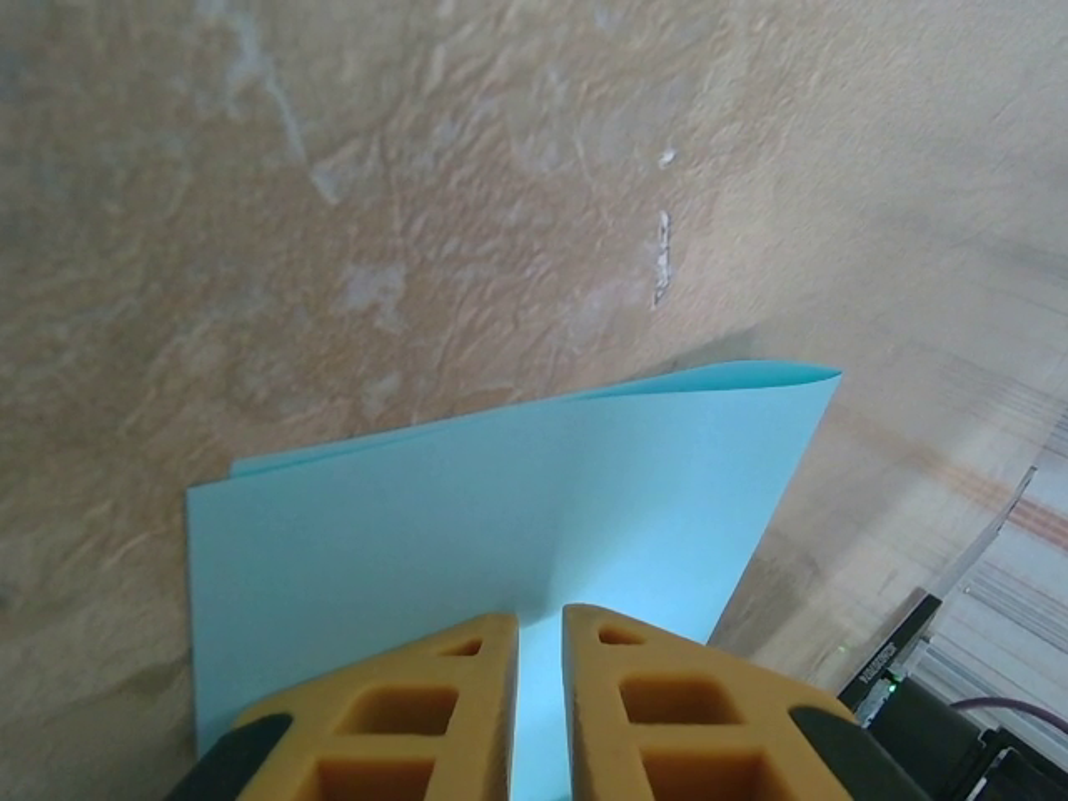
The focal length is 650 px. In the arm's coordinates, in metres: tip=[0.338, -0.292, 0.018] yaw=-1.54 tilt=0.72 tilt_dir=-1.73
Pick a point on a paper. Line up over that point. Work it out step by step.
Paper: pixel (501, 501)
Spot straight below the gripper: (530, 631)
Error right in the picture ≈ -0.005 m
Error up in the picture ≈ 0.028 m
Picture right, in the arm's axes = (cos(yaw), sin(yaw)) = (cos(-1.54), sin(-1.54)) = (0.031, -1.000)
Picture up, in the arm's axes = (-sin(yaw), cos(yaw)) = (1.000, 0.031)
Move = error right · picture right + error up · picture up = -0.005 · (0.031, -1.000) + 0.028 · (1.000, 0.031) = (0.028, 0.006) m
Goal = tip + move = (0.338, -0.292) + (0.028, 0.006) = (0.366, -0.286) m
Length of the move = √(0.028² + 0.006²) = 0.029 m
Lined up already (within 0.02 m)? 0.029 ≥ 0.02, so no
